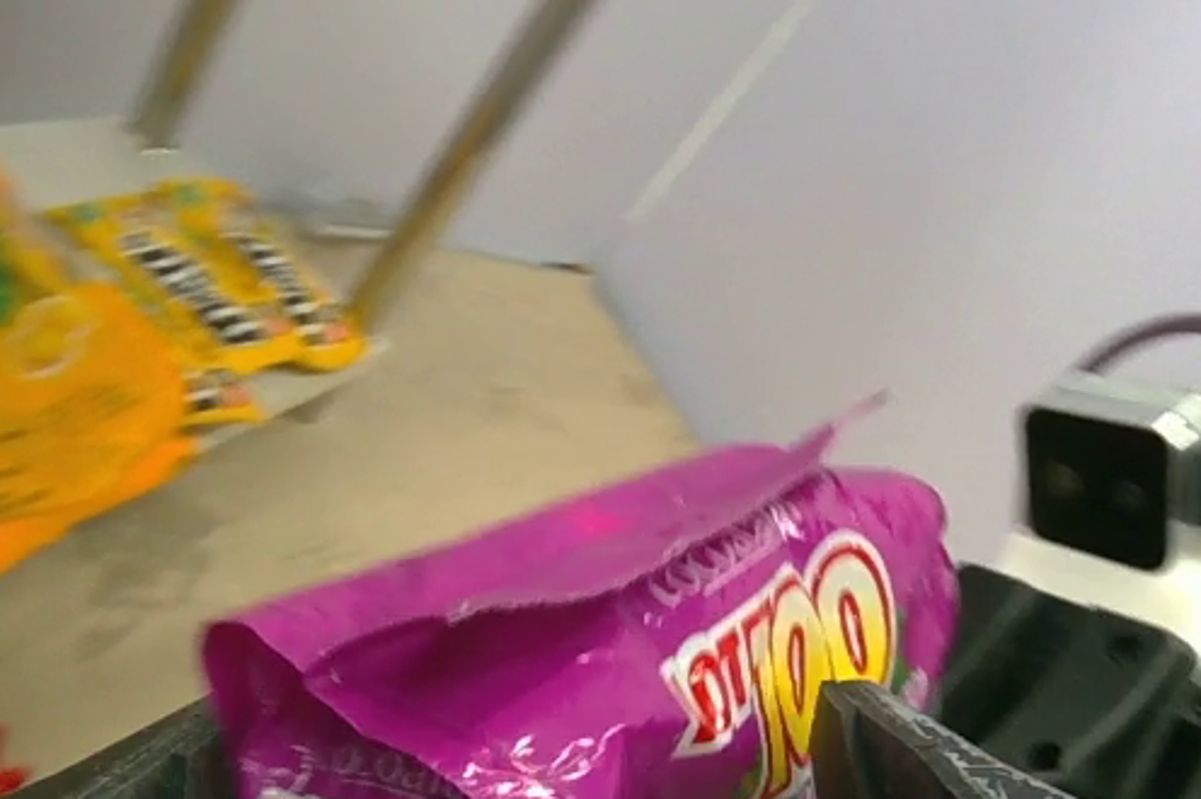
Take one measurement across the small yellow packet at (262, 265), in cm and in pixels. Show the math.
Actual size ≈ 12.2 cm
Opposite edges: (189, 181), (348, 364)
Apparent size = sqrt((348 - 189)^2 + (364 - 181)^2) = 242 px
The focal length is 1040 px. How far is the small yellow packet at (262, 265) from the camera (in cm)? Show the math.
Depth = focal length * actual size / apparent size = 1040 * 12.2 / 242 = 52.4 cm
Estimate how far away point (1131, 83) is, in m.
0.72
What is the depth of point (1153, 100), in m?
0.71
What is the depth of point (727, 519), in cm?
14.6
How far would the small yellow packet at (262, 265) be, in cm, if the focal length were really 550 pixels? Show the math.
Depth = focal length * actual size / apparent size = 550 * 12.2 / 242 = 27.7 cm
